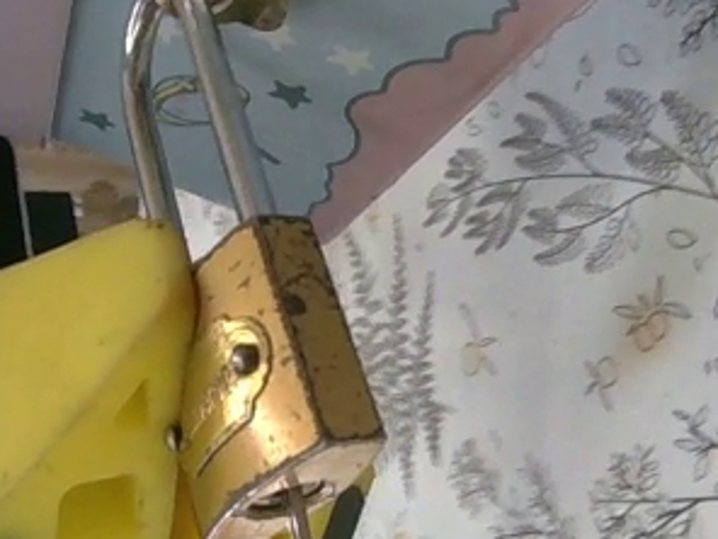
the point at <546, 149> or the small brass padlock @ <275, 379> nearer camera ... small brass padlock @ <275, 379>
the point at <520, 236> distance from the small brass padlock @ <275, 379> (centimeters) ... 12.8
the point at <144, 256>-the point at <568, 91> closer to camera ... point at <144, 256>
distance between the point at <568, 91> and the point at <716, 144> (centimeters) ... 4.5
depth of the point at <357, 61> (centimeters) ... 14.3
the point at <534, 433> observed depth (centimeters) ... 20.1
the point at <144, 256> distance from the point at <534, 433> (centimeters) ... 12.1
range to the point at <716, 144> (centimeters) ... 15.5
